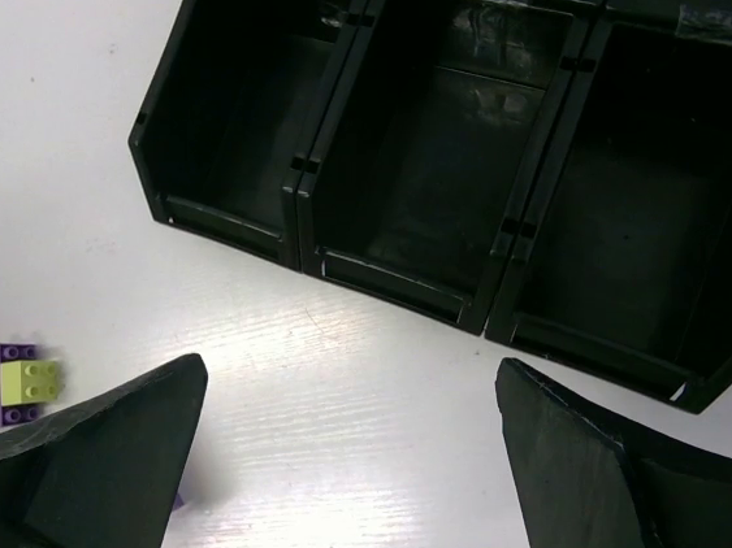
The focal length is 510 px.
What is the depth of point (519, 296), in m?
0.263
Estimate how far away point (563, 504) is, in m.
0.099
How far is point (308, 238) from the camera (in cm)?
29.7
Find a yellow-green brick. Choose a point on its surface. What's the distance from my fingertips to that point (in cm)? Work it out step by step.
Where the fingertips would meet: pixel (348, 368), depth ≈ 14.9 cm
Yellow-green brick: pixel (27, 382), depth ≈ 37.4 cm
Ahead = object depth - fingertip depth = 37.4 - 14.9 = 22.5 cm
Right of the fingertips ≈ -24.4 cm
Down from the fingertips ≈ 3.8 cm
Distance = sqrt(ahead^2 + right^2 + down^2) = sqrt(22.5^2 + (-24.4)^2 + 3.8^2) = 33.4 cm
